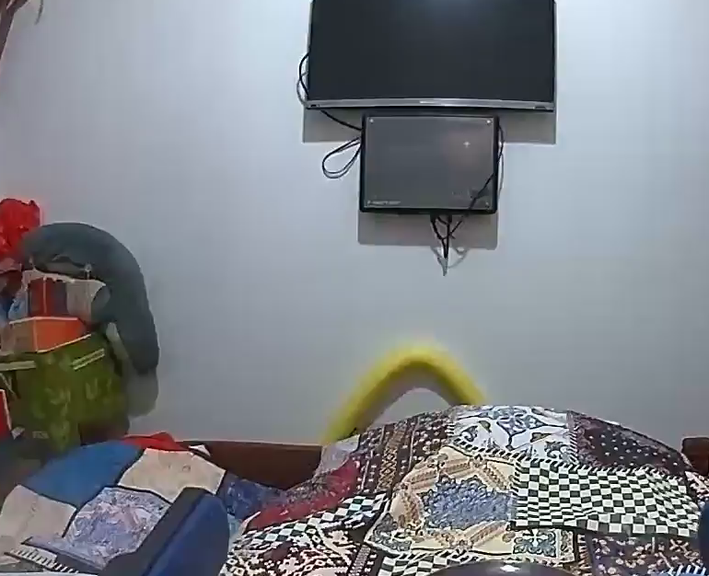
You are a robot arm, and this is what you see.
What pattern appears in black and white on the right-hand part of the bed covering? Checkered
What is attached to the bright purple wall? The wall is white, not purple; two dark screen-like panels are mounted on it.
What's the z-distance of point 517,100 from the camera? 1.53 metres
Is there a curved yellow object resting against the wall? Yes, a curved yellow object is against the wall.
